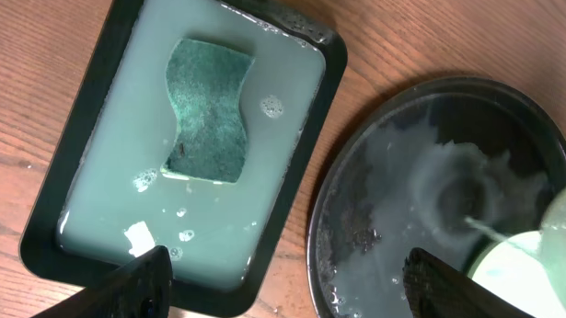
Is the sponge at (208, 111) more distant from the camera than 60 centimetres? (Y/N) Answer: N.
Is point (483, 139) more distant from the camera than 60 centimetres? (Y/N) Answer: N.
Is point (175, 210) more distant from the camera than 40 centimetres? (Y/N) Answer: N.
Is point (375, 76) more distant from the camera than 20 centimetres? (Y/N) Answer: Y.
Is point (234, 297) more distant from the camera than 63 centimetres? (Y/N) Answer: N.
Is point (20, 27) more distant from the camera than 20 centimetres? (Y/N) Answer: Y.
